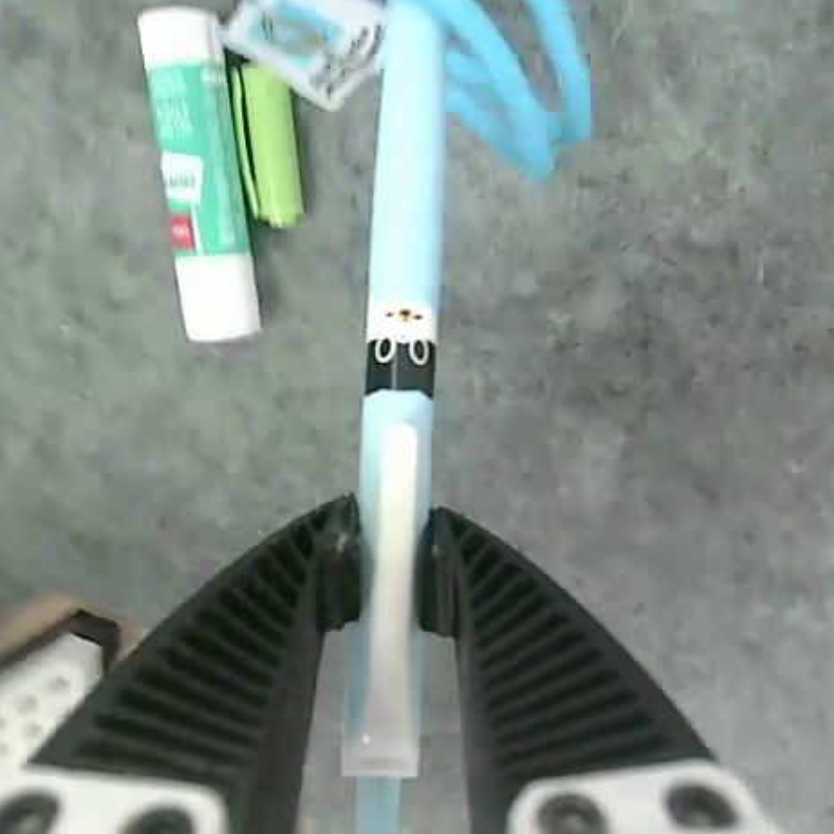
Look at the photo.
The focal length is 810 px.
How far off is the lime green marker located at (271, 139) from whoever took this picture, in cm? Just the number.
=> 21.9
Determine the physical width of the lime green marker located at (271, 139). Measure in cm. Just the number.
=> 1.6
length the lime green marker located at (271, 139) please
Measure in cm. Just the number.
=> 4.2
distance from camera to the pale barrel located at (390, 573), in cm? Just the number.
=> 13.3
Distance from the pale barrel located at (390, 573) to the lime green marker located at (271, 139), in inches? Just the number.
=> 5.3
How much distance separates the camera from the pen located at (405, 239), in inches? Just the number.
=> 5.4
